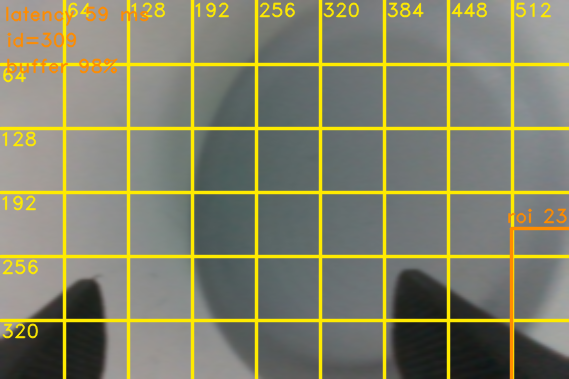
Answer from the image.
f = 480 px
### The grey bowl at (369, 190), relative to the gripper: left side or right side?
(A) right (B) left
(A)

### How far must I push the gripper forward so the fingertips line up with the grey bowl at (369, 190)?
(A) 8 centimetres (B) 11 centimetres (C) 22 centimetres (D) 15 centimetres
(B)

